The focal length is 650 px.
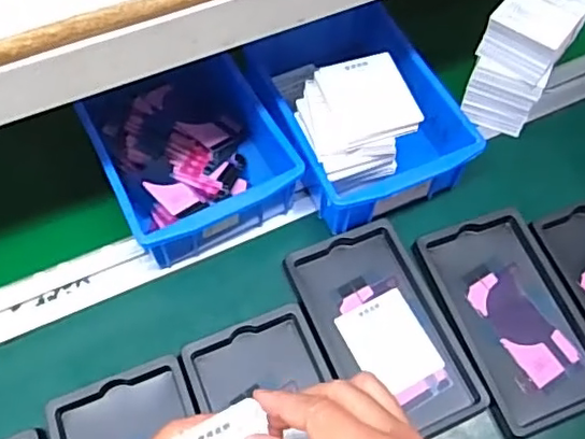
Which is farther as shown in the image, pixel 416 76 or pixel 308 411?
pixel 416 76

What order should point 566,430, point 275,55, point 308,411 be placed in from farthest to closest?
point 275,55, point 566,430, point 308,411

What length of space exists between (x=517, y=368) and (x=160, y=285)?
10.84 inches

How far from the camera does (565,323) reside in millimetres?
490

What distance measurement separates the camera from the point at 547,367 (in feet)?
1.569

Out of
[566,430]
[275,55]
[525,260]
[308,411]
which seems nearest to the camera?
[308,411]

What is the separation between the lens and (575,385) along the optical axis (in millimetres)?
469

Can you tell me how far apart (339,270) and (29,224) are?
0.257 meters

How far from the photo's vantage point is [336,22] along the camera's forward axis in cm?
58.7

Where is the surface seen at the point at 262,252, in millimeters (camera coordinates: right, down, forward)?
(-23, 26, 516)

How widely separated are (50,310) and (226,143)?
0.190 m

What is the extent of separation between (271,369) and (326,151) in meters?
0.163

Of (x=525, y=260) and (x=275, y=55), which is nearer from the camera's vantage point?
(x=525, y=260)

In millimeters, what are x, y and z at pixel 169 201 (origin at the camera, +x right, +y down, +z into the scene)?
(-96, -14, 507)

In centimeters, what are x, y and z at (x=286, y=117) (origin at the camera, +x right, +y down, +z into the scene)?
(-0.5, -7.9, 50.2)

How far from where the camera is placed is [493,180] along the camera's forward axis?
1.799 feet

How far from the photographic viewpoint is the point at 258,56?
57.9cm

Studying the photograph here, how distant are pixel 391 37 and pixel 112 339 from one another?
0.339m

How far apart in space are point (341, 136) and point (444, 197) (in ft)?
0.414

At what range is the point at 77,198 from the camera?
539mm

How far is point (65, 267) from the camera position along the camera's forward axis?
0.513 meters

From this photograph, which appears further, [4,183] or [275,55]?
[275,55]

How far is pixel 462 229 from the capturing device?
0.517 meters
